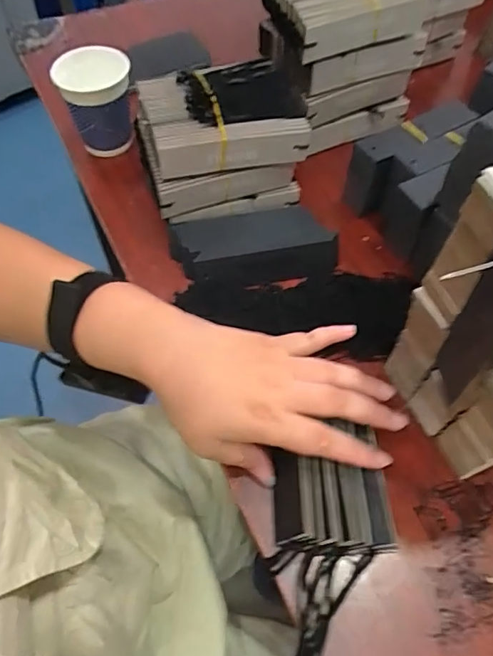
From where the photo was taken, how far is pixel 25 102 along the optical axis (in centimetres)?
171.3

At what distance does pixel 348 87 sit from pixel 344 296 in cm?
22.6

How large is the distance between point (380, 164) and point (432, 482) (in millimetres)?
271

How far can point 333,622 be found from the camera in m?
0.315

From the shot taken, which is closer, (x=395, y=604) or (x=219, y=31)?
(x=395, y=604)

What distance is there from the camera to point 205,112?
1.337 feet

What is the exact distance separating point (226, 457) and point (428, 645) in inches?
6.61

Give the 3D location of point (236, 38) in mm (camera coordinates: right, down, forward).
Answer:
(-15, -447, 763)

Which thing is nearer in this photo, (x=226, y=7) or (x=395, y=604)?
(x=395, y=604)

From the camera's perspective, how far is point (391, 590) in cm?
32.8

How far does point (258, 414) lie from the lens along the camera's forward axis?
320 millimetres

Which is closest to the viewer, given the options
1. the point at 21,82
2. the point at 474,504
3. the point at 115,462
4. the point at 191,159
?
the point at 474,504

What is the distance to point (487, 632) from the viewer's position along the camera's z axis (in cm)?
31.6

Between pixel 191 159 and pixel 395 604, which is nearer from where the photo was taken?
pixel 395 604

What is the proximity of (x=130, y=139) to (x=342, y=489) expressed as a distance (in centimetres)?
41.9

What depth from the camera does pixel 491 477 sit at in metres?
0.367

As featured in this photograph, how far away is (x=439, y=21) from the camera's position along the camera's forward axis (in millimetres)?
591

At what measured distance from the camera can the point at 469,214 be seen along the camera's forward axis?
251 mm

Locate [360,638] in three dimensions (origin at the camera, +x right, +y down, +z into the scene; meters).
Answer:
(0.069, 0.190, 0.312)

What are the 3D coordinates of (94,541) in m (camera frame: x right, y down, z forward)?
(-0.100, 0.140, 0.329)

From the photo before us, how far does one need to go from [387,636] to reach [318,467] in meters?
0.108

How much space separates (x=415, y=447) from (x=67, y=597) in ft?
0.847

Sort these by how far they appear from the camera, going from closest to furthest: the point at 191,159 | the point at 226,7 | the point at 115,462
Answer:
the point at 191,159 < the point at 115,462 < the point at 226,7
